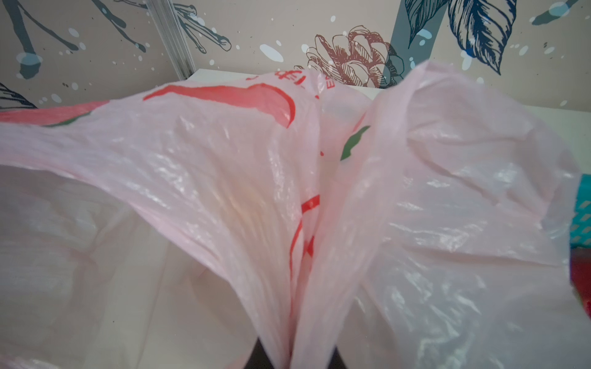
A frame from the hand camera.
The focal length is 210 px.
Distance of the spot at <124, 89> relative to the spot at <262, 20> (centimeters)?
35.8 centimeters
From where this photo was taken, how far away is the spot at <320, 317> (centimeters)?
7.6 centimeters
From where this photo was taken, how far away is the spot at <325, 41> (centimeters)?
48.2 centimeters
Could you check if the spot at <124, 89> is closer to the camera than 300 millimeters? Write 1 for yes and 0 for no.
0
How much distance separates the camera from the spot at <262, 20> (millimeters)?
491 millimeters
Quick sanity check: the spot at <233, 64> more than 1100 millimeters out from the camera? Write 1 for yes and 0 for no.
0
